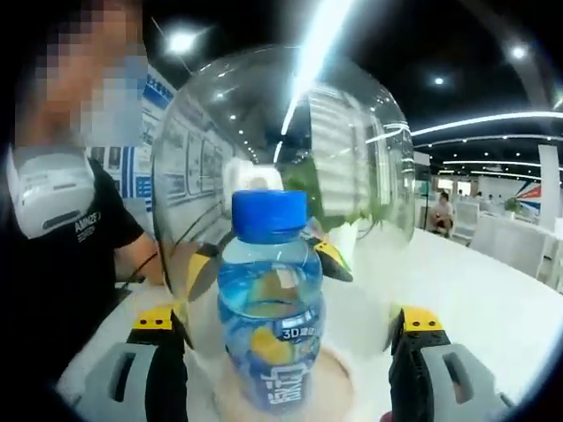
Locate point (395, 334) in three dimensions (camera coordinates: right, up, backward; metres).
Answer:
(0.058, -0.064, -0.067)

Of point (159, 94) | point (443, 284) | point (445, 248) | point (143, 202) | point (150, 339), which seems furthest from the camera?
point (159, 94)

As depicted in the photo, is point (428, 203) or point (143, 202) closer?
point (143, 202)

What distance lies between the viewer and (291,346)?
0.258 ft

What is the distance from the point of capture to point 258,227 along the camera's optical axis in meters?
0.087

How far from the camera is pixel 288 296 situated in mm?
84

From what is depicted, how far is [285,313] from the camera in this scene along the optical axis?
82 millimetres

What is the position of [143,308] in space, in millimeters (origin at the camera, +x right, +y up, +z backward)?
(-278, -190, -260)

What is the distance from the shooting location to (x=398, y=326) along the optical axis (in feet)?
0.227

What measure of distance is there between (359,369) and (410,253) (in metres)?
0.554

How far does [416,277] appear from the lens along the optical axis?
390 millimetres

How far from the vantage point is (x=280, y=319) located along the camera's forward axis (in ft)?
0.265

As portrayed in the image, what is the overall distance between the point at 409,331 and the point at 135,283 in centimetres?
53.2

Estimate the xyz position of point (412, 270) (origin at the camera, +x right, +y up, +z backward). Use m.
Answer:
(0.386, -0.173, -0.433)

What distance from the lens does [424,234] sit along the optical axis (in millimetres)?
790

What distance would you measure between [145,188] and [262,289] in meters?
2.347

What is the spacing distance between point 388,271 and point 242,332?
1.637ft

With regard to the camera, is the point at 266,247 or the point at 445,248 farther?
the point at 445,248

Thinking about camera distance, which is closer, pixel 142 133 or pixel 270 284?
pixel 270 284

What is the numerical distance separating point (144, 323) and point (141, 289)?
394mm

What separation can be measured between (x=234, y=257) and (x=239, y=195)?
3.1 cm

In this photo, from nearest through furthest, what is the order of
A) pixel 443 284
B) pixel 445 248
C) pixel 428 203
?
pixel 443 284 < pixel 445 248 < pixel 428 203

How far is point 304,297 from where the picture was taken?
87 mm
